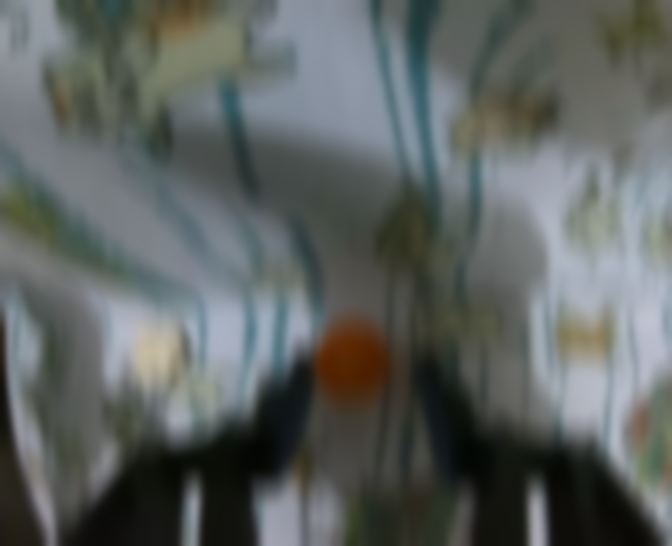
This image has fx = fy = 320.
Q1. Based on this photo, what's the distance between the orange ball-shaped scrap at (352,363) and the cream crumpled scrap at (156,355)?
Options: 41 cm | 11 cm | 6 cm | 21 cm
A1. 11 cm

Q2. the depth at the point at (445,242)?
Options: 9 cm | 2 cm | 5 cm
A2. 9 cm

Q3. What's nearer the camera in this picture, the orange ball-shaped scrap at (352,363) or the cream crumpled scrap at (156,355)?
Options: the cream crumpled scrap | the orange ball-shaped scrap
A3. the orange ball-shaped scrap

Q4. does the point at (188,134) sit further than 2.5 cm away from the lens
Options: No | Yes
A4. Yes

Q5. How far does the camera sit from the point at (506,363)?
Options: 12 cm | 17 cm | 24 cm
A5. 12 cm

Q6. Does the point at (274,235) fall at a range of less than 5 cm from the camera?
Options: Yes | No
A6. No

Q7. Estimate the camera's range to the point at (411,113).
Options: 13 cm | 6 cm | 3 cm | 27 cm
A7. 6 cm

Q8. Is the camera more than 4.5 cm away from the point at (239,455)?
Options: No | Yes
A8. Yes

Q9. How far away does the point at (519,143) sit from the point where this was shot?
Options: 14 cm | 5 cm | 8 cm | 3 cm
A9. 8 cm

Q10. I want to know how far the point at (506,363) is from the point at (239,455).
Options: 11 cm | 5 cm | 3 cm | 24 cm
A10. 11 cm

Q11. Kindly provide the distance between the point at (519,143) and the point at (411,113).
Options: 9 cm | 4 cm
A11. 4 cm

